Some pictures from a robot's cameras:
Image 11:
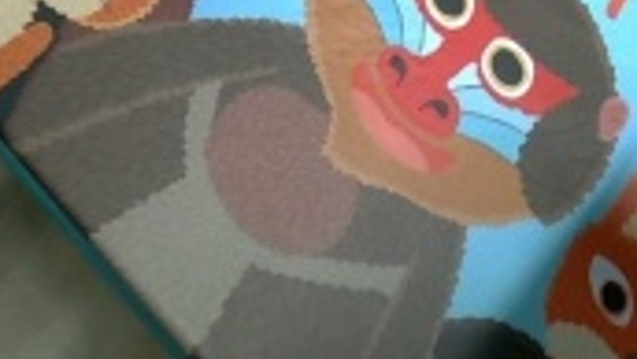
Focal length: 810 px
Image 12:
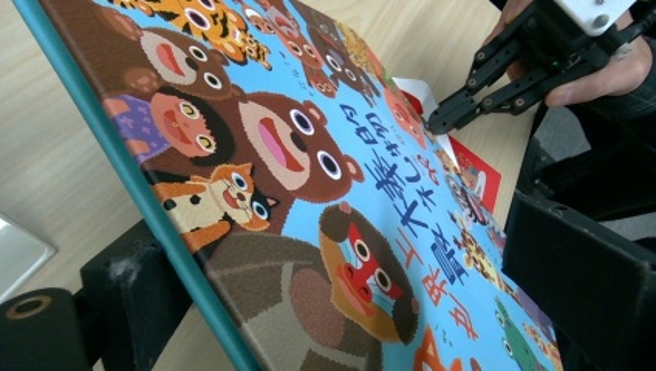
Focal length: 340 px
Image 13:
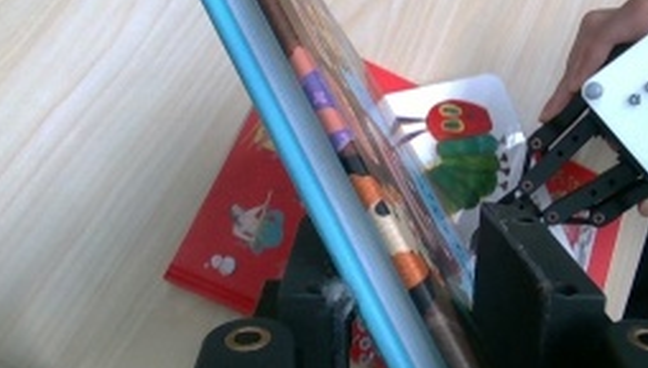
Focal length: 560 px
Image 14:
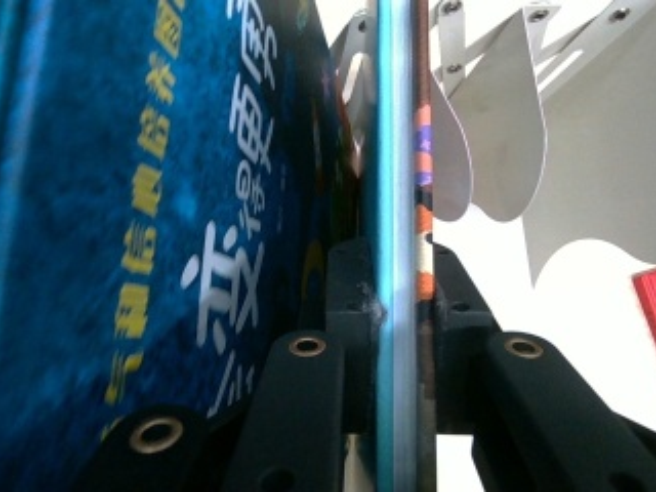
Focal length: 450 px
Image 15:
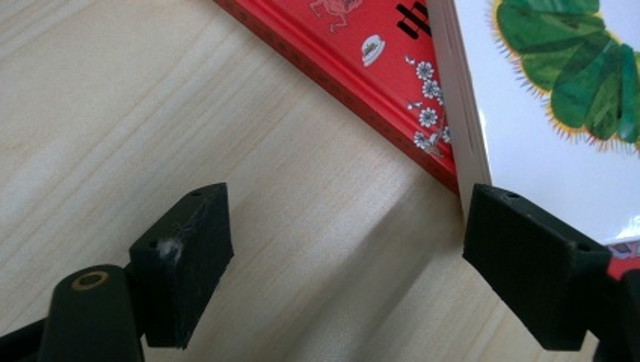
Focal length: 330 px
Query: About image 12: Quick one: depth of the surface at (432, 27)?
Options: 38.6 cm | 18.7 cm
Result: 38.6 cm
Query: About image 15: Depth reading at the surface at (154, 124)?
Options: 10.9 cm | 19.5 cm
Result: 10.9 cm
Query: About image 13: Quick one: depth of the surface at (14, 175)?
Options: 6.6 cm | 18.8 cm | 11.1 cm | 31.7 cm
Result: 31.7 cm
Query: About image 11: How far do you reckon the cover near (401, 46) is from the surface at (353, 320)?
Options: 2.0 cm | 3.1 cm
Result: 3.1 cm
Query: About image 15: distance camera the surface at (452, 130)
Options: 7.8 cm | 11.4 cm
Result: 11.4 cm
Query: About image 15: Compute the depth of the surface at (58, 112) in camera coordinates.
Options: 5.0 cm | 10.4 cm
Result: 10.4 cm
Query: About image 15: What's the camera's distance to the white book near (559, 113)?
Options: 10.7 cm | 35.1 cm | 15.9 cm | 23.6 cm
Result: 10.7 cm
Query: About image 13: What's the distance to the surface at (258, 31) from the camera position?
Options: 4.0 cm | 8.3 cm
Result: 8.3 cm
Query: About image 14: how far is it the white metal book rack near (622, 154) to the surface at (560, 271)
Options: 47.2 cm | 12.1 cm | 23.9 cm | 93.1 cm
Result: 12.1 cm
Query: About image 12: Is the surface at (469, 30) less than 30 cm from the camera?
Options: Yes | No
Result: No
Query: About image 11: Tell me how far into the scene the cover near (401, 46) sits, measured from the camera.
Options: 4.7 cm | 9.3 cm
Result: 9.3 cm
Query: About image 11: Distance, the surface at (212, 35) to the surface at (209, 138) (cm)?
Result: 1.1 cm
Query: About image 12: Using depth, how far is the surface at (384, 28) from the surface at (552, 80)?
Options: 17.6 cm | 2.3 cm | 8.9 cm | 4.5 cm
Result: 17.6 cm
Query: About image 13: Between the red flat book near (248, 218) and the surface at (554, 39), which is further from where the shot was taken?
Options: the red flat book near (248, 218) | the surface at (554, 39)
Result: the surface at (554, 39)
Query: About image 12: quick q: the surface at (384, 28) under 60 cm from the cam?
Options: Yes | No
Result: Yes
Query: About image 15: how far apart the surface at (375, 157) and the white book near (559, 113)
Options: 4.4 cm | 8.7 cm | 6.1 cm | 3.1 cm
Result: 6.1 cm
